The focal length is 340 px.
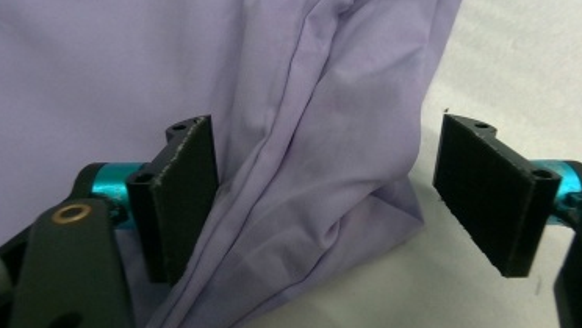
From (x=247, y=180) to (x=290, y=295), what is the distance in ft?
0.11

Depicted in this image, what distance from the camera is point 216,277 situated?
0.251ft

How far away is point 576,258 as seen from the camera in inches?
2.44

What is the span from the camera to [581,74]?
12.2 cm

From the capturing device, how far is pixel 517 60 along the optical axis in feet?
0.41

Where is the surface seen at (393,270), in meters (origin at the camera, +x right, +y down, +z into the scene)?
(0.028, 0.030, 0.094)

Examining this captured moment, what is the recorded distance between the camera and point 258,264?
7.4 centimetres

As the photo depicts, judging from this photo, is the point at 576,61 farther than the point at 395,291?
Yes

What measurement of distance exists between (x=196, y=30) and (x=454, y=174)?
85mm

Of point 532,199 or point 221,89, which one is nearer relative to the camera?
point 532,199

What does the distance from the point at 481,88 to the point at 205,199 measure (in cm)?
10.3

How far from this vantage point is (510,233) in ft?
0.22

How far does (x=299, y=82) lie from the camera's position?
0.09 metres

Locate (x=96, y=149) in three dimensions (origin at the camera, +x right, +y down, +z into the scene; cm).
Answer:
(-5.2, -0.4, 9.1)

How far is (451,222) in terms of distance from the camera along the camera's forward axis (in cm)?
9.9

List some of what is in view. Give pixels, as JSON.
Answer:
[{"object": "garment", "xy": [124, 46]}]

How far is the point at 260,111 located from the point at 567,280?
0.240 ft
